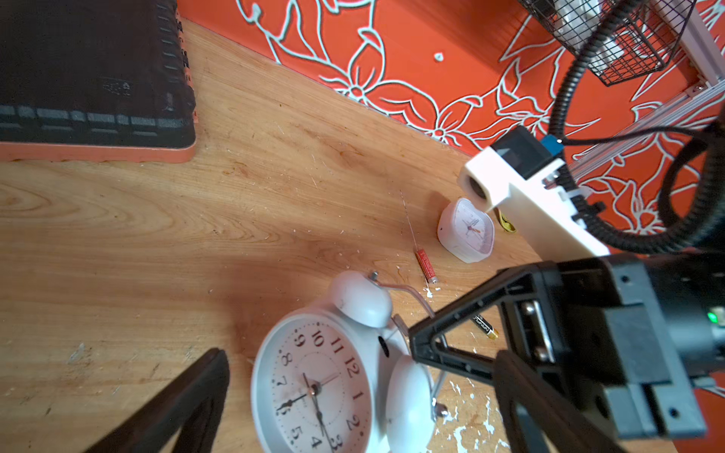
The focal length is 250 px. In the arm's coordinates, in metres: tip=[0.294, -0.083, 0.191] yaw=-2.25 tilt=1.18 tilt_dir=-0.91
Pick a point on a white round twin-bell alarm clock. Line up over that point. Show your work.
White round twin-bell alarm clock: at (343, 395)
Where the gripper would land: (292, 390)
Gap right in the picture ≈ 0.024 m
Gap up in the picture ≈ -0.004 m
Picture right, in the arm's axes = (cos(yaw), sin(yaw)) = (cos(-2.25), sin(-2.25)) = (-0.628, -0.778)
Picture up, in the arm's axes = (-sin(yaw), cos(yaw)) = (0.778, -0.628)
Move = gap right * picture right + gap up * picture up = 0.024 * (-0.628, -0.778) + (-0.004) * (0.778, -0.628) = (-0.018, -0.016) m
Target = tip + move = (0.294, -0.083) + (-0.018, -0.016) = (0.276, -0.099) m
Length of the move = sqrt((-0.018)^2 + (-0.016)^2) = 0.024 m
Lined up before the move (within 0.02 m)? 0.024 >= 0.02, so no
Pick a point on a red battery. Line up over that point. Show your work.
Red battery: at (424, 261)
Where the gripper would land: (292, 390)
Gap right in the picture ≈ 0.185 m
Gap up in the picture ≈ 0.164 m
Picture right, in the arm's axes = (cos(yaw), sin(yaw)) = (cos(-2.25), sin(-2.25)) = (-0.628, -0.778)
Picture up, in the arm's axes = (-sin(yaw), cos(yaw)) = (0.778, -0.628)
Move = gap right * picture right + gap up * picture up = 0.185 * (-0.628, -0.778) + 0.164 * (0.778, -0.628) = (0.011, -0.247) m
Target = tip + move = (0.294, -0.083) + (0.011, -0.247) = (0.305, -0.330) m
Length of the move = sqrt(0.011^2 + (-0.247)^2) = 0.247 m
Lined up before the move (within 0.02 m)? 0.247 >= 0.02, so no
